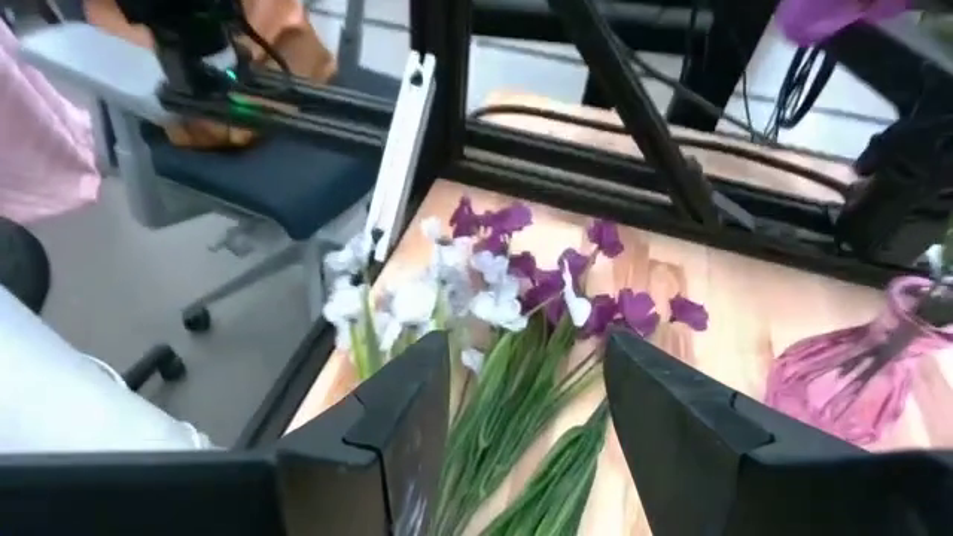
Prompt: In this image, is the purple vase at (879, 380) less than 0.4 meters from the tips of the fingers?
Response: yes

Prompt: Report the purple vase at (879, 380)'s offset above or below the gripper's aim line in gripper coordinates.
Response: down: 0.086 meters

